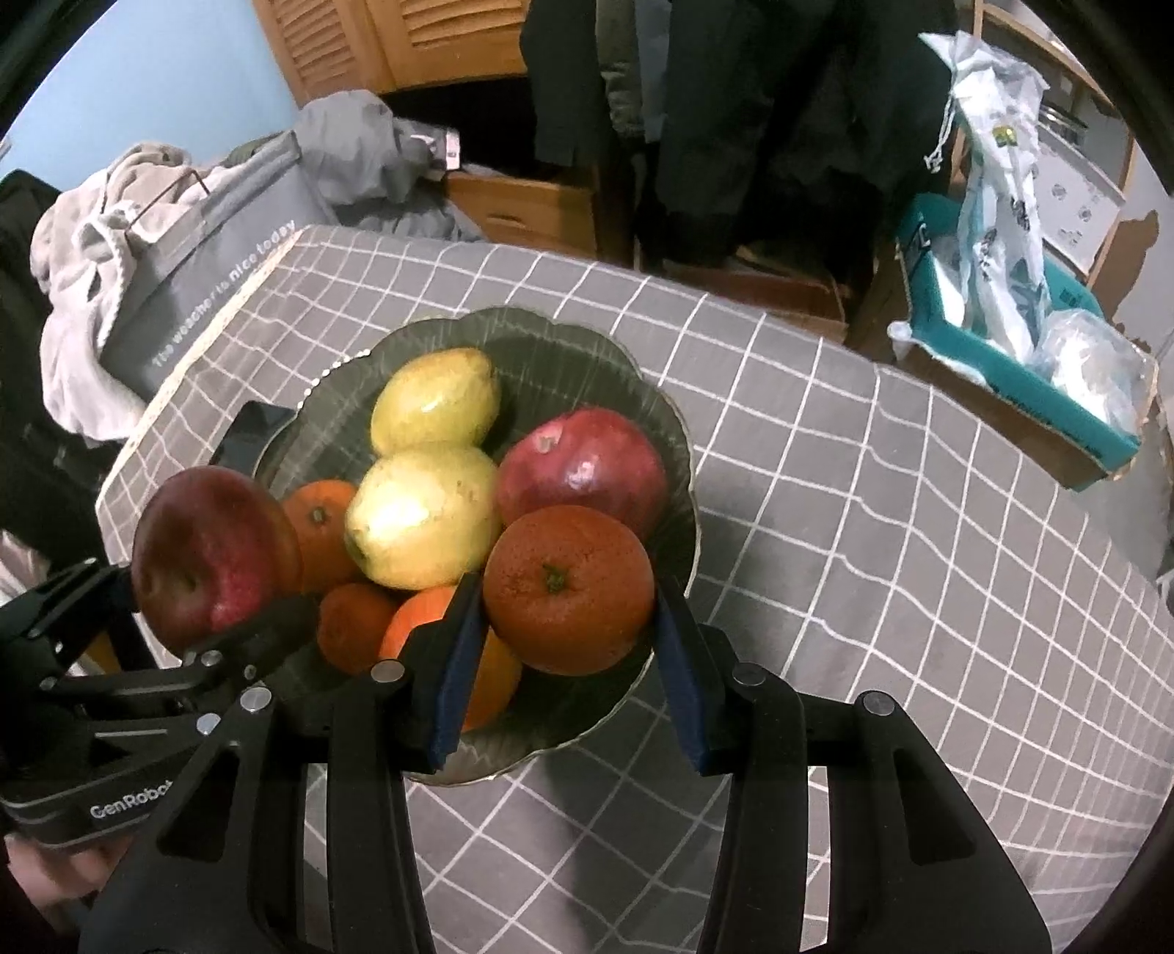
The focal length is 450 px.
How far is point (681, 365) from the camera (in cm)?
25.1
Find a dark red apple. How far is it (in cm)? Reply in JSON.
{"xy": [593, 459], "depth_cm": 16.6}
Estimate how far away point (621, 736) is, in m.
0.17
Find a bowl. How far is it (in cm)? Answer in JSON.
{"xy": [552, 369], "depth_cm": 24.6}
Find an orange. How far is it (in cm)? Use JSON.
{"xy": [569, 588], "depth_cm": 9.6}
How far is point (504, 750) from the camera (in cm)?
14.7
